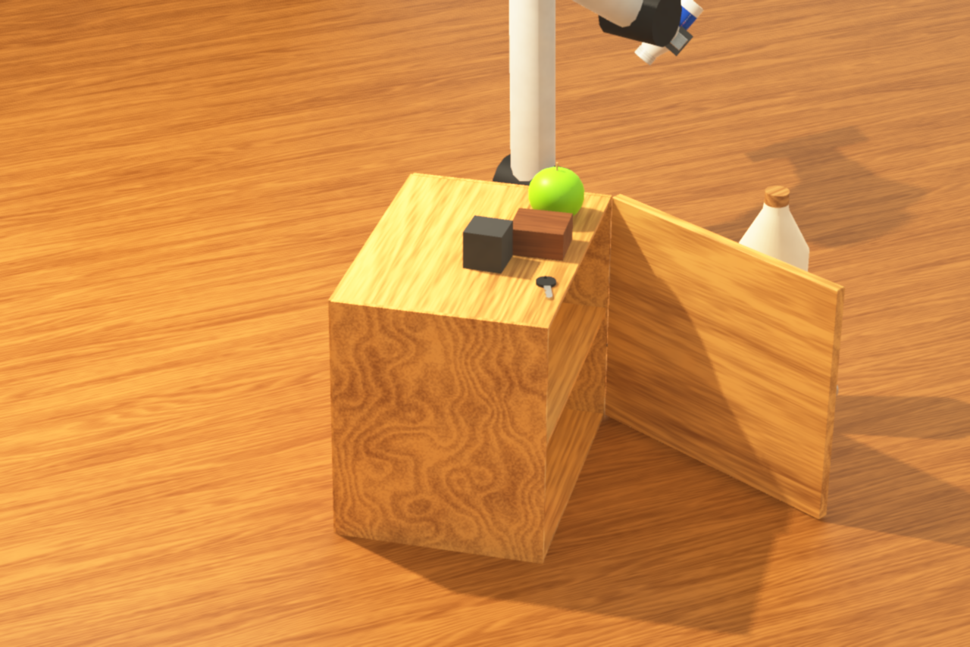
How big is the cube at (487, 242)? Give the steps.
Physical span ≈ 6.1 cm
Endpoints: (484, 270), (491, 218)
Span in the image = √((491 - 484)² + (270 - 218)²) = 52 px
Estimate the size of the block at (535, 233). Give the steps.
Physical span ≈ 6.8 cm
Endpoints: (513, 231), (571, 237)
Span in the image = √((571 - 513)² + (237 - 231)²) = 58 px
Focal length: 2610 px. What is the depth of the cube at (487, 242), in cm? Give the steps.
Depth = focal length · physical span / span in the image = 2610 · 6.1 / 52 = 306.2 cm
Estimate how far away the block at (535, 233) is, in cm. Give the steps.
Depth = focal length · physical span / span in the image = 2610 · 6.8 / 58 = 306.0 cm
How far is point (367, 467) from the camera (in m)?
3.007
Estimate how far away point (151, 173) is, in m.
3.940
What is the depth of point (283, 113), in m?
4.142
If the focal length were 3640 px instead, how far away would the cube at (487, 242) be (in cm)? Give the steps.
Depth = focal length · physical span / span in the image = 3640 · 6.1 / 52 = 427.0 cm
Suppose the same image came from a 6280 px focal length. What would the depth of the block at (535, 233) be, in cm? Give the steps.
Depth = focal length · physical span / span in the image = 6280 · 6.8 / 58 = 736.3 cm
